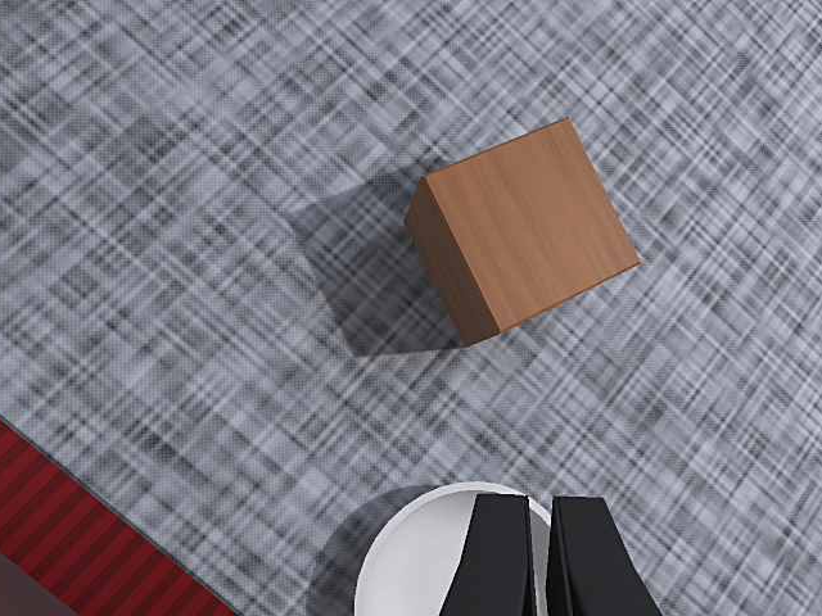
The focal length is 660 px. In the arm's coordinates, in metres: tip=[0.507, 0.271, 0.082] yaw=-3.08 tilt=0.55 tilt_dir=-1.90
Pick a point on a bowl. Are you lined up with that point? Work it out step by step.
Bowl: at (433, 552)
Spot straight below the gripper: (423, 464)
Error right in the picture ≈ 0.004 m
Error up in the picture ≈ -0.032 m
Picture right, in the arm's axes = (cos(yaw), sin(yaw)) = (cos(-3.08), sin(-3.08)) = (-0.998, -0.062)
Picture up, in the arm's axes = (-sin(yaw), cos(yaw)) = (0.062, -0.998)
Move = error right × picture right + error up × picture up = 0.004 × (-0.998, -0.062) + (-0.032) × (0.062, -0.998) = (-0.006, 0.032) m
Goal = tip + move = (0.507, 0.271) + (-0.006, 0.032) = (0.501, 0.303) m
Length of the move = √((-0.006)² + 0.032²) = 0.033 m
Lined up (within 0.02 m)? 0.033 ≥ 0.02, so no
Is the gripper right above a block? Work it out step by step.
Block: at (516, 231)
Spot straight below the gripper: (423, 464)
Error right in the picture ≈ 0.019 m
Error up in the picture ≈ 0.081 m
Picture right, in the arm's axes = (cos(yaw), sin(yaw)) = (cos(-3.08), sin(-3.08)) = (-0.998, -0.062)
Picture up, in the arm's axes = (-sin(yaw), cos(yaw)) = (0.062, -0.998)
Move = error right × picture right + error up × picture up = 0.019 × (-0.998, -0.062) + 0.081 × (0.062, -0.998) = (-0.014, -0.082) m
Goal = tip + move = (0.507, 0.271) + (-0.014, -0.082) = (0.493, 0.189) m
Length of the move = √((-0.014)² + (-0.082)²) = 0.083 m
Lined up (within 0.02 m)? 0.083 ≥ 0.02, so no
